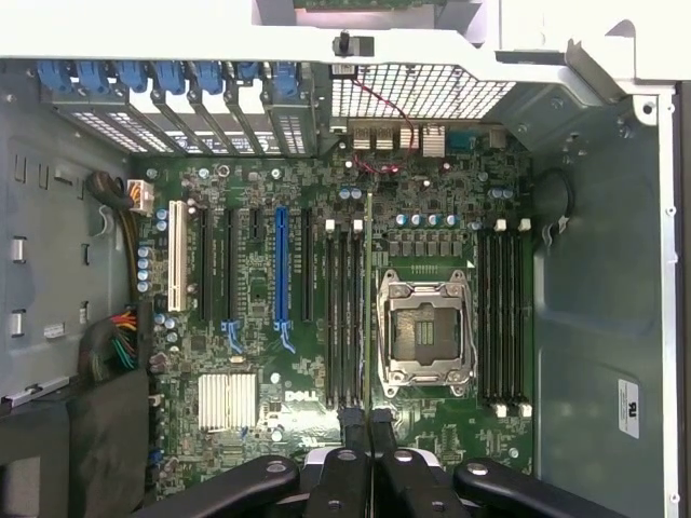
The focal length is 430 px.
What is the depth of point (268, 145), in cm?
31.4
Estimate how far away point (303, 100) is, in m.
0.241
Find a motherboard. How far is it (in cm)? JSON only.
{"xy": [317, 286], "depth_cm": 34.6}
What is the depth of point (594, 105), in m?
0.221
